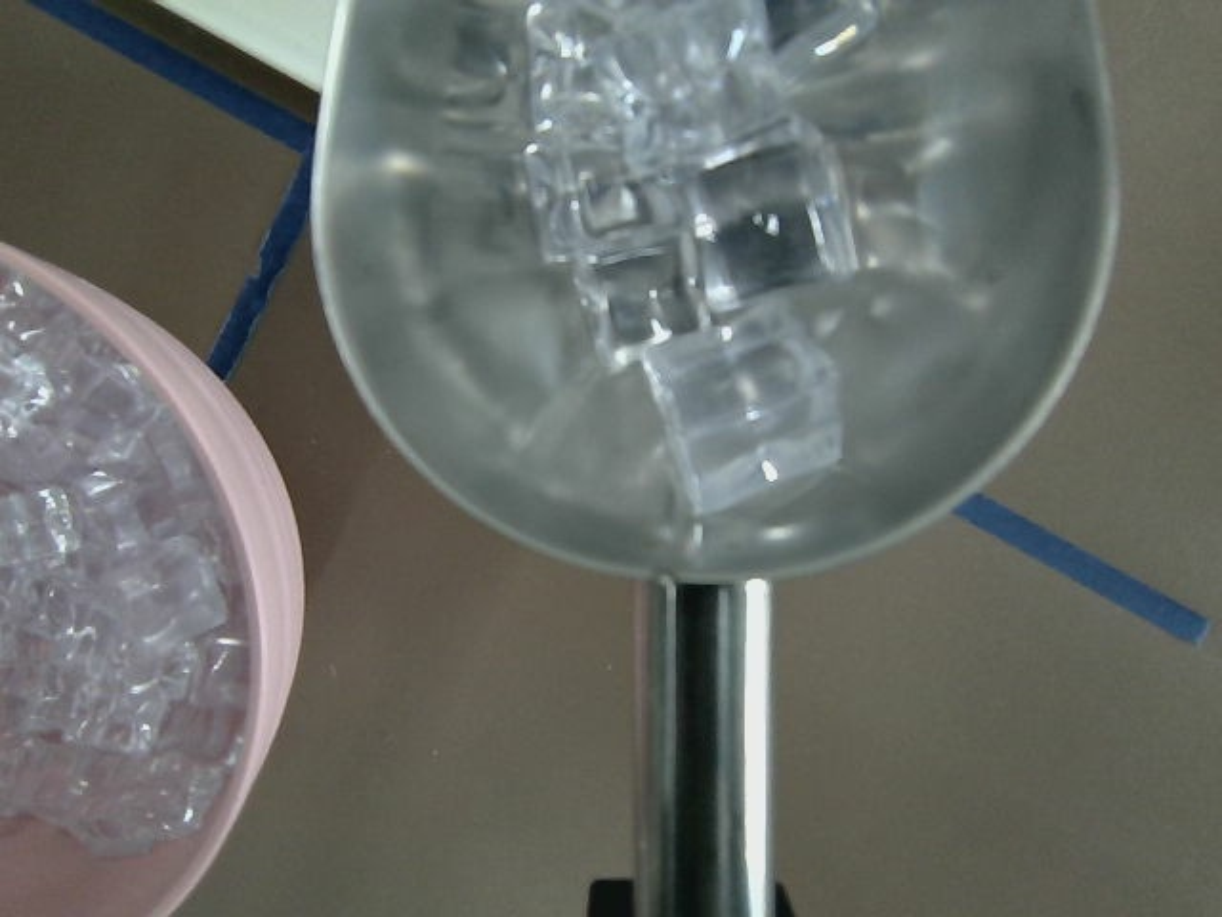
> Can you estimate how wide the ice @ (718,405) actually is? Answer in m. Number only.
0.031
